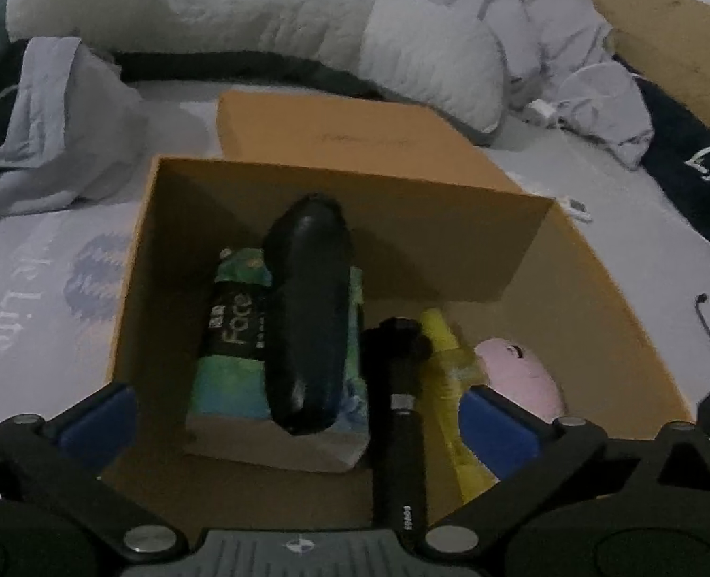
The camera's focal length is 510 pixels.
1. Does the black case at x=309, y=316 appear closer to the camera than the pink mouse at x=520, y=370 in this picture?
yes
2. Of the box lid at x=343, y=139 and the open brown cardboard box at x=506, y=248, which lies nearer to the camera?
open brown cardboard box
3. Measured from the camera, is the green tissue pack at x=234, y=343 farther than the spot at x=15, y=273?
no
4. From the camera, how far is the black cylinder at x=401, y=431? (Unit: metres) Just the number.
0.295
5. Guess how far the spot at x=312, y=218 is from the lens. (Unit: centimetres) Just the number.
29.6
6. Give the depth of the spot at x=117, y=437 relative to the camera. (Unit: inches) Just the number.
4.4
